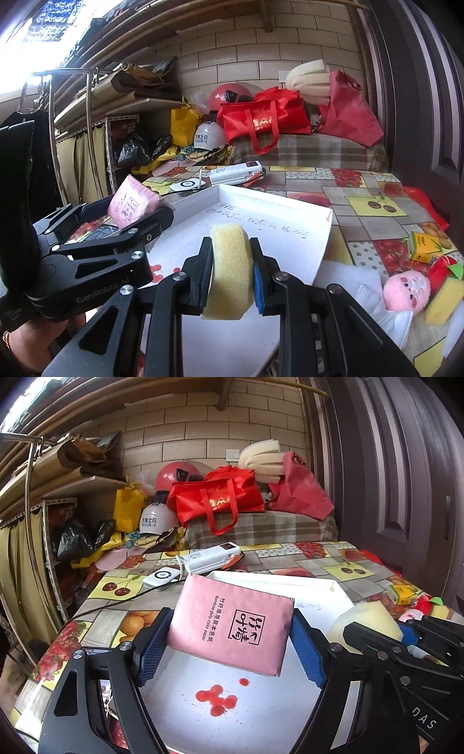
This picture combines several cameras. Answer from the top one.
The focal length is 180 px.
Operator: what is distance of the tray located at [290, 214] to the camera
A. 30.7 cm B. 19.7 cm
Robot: A
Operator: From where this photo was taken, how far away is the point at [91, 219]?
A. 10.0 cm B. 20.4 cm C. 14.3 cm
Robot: C
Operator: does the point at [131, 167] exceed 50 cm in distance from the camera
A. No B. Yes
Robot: B
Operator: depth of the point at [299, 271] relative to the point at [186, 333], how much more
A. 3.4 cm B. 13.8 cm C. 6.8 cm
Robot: C
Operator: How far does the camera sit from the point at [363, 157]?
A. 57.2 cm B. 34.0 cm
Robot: A
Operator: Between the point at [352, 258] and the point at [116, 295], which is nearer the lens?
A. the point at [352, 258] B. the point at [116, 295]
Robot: B
